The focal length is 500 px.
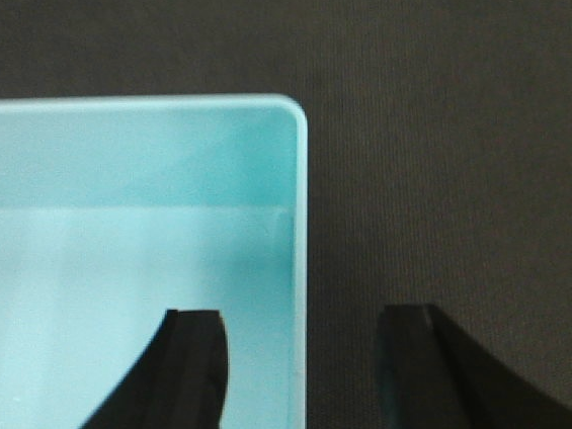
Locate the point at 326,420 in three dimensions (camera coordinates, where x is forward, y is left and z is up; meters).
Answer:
(0.264, -0.021, -0.106)

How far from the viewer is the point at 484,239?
0.286m

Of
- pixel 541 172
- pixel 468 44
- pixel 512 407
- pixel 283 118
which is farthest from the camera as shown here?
pixel 468 44

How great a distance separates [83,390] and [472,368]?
24.0 centimetres

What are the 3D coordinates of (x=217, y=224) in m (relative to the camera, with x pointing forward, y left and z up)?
(0.296, 0.040, -0.006)

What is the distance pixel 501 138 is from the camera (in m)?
0.306

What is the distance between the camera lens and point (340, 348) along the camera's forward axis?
27.4cm

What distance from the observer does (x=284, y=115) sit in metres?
0.213

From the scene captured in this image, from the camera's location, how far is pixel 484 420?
85mm

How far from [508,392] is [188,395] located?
5.3 centimetres

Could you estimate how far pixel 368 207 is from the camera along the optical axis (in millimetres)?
299

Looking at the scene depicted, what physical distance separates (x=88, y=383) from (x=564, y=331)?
0.254 meters

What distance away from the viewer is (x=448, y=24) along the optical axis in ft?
1.114

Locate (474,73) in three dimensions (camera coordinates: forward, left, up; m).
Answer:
(0.325, -0.122, 0.091)

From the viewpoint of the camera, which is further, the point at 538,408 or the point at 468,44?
the point at 468,44

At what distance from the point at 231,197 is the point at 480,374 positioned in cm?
21.0

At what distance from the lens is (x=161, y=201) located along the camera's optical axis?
0.298 metres

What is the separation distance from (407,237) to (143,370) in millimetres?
221

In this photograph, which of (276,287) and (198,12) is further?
(198,12)

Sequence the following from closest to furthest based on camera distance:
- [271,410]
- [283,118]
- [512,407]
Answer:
[512,407] → [283,118] → [271,410]

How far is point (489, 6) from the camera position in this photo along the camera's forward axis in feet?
1.123

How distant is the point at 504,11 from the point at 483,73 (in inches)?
2.09
